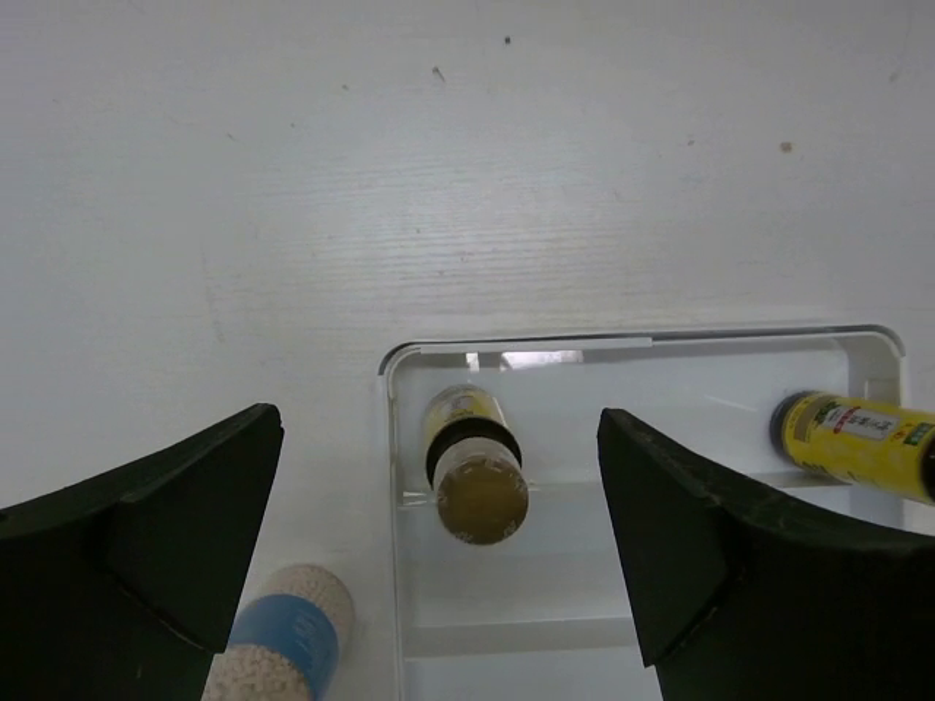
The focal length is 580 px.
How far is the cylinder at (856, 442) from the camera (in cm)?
27.6
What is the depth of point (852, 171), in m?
0.329
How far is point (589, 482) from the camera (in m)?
0.326
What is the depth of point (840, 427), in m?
0.270
